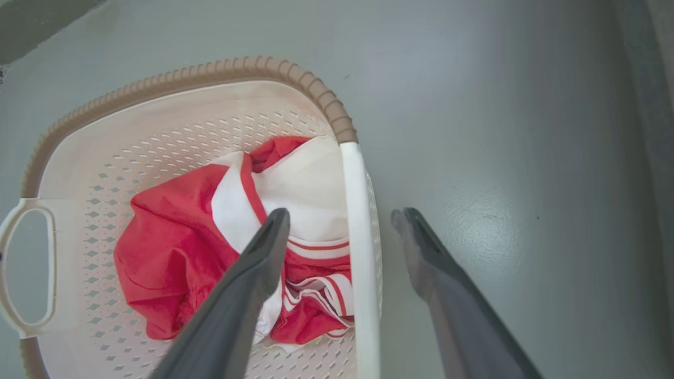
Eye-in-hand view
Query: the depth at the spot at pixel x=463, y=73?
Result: 10.1 in
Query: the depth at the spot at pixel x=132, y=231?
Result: 10.1 in
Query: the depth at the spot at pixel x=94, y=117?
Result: 7.7 in
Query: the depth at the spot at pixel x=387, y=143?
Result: 10.6 in
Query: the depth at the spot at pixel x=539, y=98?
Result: 9.1 in
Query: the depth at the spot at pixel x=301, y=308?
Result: 9.2 in
